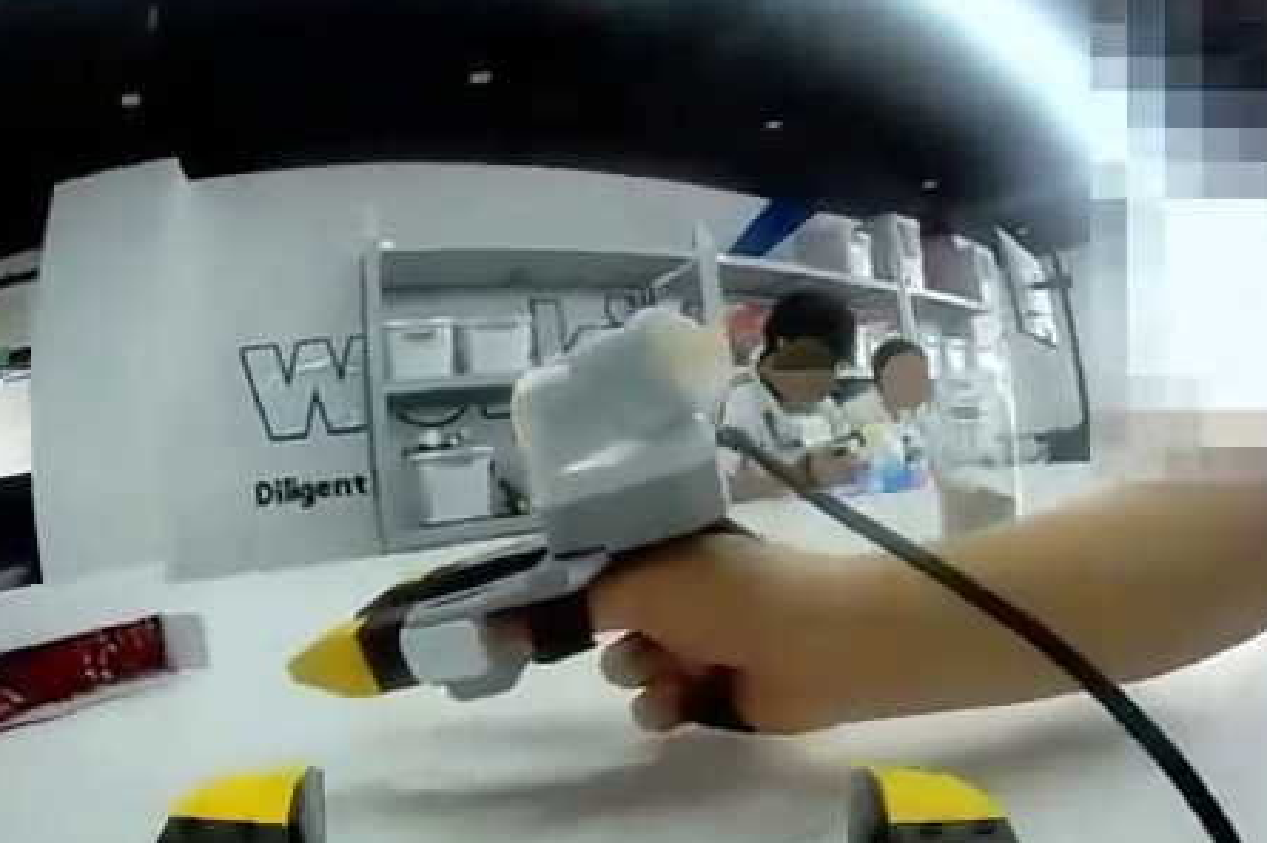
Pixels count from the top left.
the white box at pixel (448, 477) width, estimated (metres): 0.27
